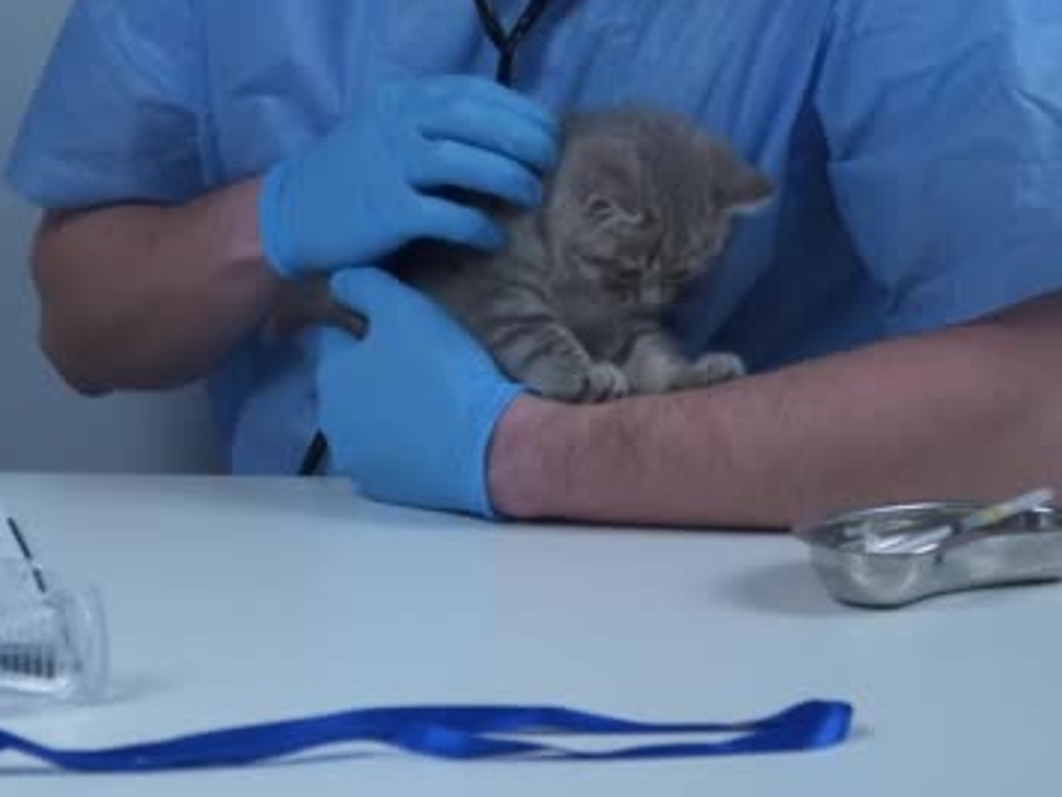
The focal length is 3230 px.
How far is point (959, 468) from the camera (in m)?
1.488
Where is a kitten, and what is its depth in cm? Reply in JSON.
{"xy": [587, 263], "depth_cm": 157.5}
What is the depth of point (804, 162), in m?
1.657
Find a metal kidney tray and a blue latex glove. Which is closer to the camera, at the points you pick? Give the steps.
Metal kidney tray: at (947, 557), depth ≈ 134.2 cm
Blue latex glove: at (406, 173), depth ≈ 155.8 cm
Compare the depths: 134.2 < 155.8
Closer: metal kidney tray
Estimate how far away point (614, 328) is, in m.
1.629
